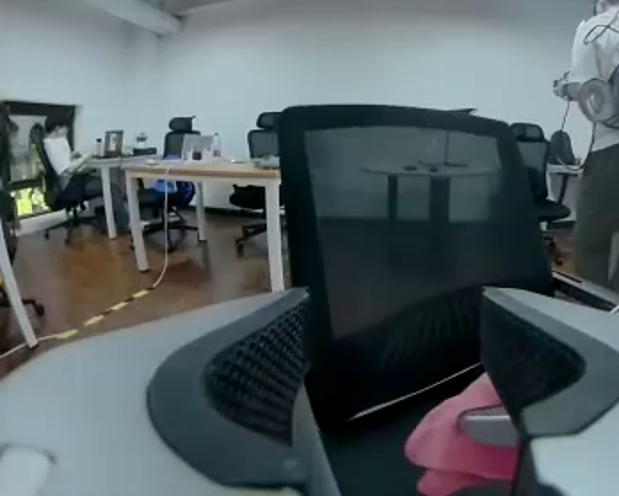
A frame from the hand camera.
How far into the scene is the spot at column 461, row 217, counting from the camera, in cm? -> Approximately 37.8 centimetres.
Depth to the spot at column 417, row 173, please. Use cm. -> Approximately 37.6 centimetres.
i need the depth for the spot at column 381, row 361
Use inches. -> Approximately 14.3 inches.
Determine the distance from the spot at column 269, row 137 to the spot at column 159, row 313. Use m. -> Approximately 1.602 metres.
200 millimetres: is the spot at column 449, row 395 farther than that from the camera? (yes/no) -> Yes.
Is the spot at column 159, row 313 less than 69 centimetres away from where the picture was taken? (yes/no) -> No.
